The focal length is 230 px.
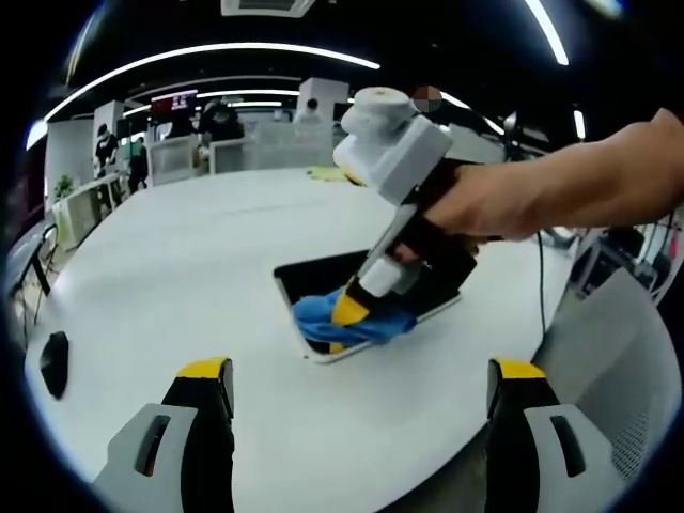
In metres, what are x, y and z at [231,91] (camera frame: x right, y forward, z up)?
(-2.481, 3.104, 3.452)

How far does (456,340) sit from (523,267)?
34.3 cm

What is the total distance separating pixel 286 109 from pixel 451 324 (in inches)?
198.29

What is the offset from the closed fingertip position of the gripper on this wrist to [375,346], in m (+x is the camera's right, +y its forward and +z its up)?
(0.025, 0.092, -0.035)

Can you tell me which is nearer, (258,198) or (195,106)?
(258,198)

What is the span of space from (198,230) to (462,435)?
52.8cm

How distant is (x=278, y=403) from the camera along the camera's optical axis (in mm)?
149

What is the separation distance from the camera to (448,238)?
13.7 centimetres

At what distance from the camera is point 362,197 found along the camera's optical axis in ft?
2.268

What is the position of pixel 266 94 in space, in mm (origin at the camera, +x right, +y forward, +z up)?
(-1787, 3458, 3428)

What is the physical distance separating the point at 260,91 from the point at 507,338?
17.040 feet

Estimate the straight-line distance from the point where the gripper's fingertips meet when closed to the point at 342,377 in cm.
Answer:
7.7

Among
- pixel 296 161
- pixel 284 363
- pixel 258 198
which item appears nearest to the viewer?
pixel 284 363

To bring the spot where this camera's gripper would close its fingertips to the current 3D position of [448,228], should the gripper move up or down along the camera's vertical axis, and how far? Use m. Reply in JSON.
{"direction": "up", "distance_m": 0.072}

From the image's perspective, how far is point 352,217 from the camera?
20.55 inches

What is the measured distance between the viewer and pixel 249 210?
0.505 metres

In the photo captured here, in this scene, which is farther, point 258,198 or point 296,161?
point 296,161

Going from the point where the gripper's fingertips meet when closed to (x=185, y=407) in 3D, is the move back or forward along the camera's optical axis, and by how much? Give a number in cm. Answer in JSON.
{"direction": "back", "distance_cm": 7.2}

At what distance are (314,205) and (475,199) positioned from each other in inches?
19.18

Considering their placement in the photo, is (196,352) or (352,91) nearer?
(196,352)

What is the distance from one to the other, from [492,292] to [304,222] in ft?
1.262

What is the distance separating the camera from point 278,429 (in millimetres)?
130

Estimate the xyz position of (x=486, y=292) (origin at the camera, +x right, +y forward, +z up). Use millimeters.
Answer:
(215, 319, -49)

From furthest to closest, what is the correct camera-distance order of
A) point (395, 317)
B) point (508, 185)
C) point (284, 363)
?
point (395, 317)
point (284, 363)
point (508, 185)

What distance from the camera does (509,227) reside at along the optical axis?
12.0 centimetres

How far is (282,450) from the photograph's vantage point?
0.377 ft

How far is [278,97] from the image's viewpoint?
3.596 metres
